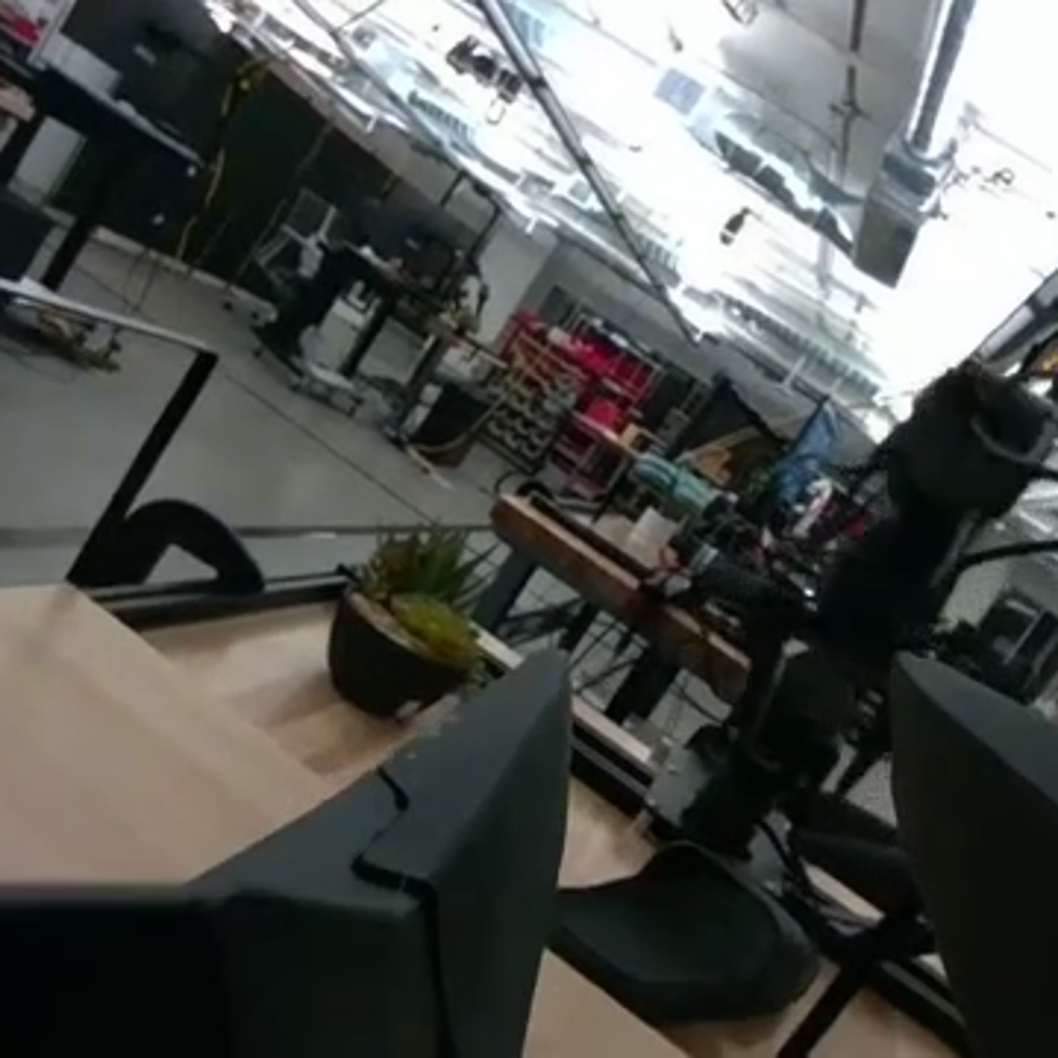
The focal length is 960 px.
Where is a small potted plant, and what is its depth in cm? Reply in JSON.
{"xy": [401, 645], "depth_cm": 62.7}
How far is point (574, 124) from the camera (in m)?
4.758
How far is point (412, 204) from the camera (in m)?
4.882
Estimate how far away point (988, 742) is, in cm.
8.1
